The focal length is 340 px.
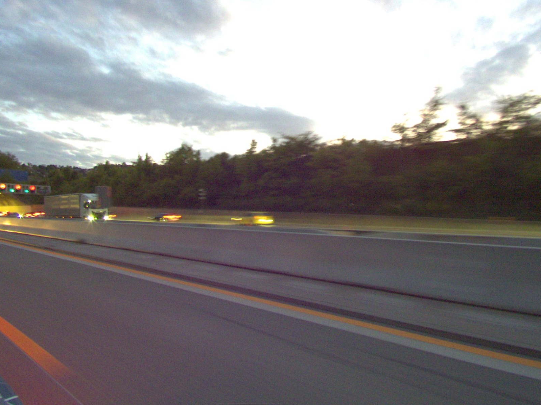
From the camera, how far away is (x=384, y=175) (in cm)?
4094

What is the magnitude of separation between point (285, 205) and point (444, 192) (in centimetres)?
1775

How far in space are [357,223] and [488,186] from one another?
38.4 feet

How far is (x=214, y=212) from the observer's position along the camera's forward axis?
47843 millimetres

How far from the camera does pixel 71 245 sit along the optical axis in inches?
468

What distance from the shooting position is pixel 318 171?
4711 centimetres

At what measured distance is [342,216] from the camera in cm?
3517

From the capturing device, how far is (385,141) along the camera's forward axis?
4393cm

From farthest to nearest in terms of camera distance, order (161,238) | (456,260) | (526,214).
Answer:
(526,214), (161,238), (456,260)

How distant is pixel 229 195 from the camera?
170 ft

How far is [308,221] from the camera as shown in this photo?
3771 cm

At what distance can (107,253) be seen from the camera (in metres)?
9.96

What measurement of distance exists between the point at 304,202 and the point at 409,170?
1225cm

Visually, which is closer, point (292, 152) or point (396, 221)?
point (396, 221)

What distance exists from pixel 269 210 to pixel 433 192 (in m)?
19.2

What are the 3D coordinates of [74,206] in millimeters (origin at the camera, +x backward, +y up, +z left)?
(-43578, -459, 26084)

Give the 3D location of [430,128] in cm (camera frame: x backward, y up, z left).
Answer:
(-4228, 884, -1947)

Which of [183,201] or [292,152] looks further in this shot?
[183,201]

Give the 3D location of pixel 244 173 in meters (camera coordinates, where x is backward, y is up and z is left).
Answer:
(-56.11, 4.71, 4.37)

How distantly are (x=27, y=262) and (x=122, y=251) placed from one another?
2448 mm

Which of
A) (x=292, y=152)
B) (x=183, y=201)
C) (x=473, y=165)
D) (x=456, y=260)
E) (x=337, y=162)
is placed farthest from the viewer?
(x=183, y=201)

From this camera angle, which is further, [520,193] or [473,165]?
[473,165]

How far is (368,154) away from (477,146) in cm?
1151
